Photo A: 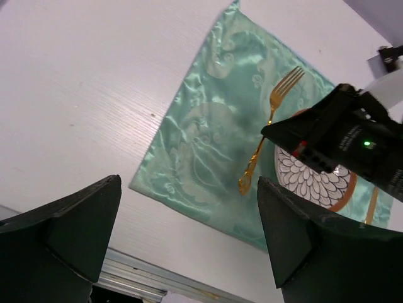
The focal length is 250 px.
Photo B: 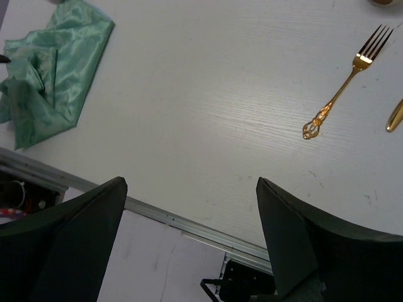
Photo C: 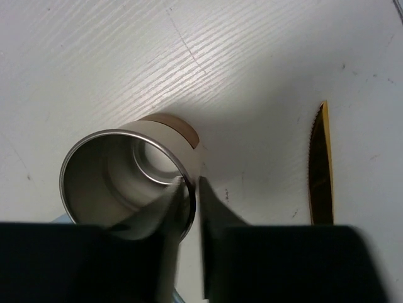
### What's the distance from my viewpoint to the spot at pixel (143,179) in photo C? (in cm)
Approx. 20.5 cm

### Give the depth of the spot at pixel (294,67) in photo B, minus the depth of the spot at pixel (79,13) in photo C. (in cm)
23.7 cm

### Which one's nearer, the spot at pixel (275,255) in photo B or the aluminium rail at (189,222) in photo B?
The spot at pixel (275,255) in photo B

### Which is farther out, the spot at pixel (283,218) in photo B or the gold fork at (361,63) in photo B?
The gold fork at (361,63) in photo B

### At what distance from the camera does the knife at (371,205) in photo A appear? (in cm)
Approx. 54.8 cm

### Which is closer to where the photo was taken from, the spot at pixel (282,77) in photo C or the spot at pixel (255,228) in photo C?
The spot at pixel (255,228) in photo C

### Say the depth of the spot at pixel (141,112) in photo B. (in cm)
Approx. 50.8 cm

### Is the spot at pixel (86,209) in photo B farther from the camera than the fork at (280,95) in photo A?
No

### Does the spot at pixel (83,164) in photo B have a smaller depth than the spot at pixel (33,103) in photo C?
No

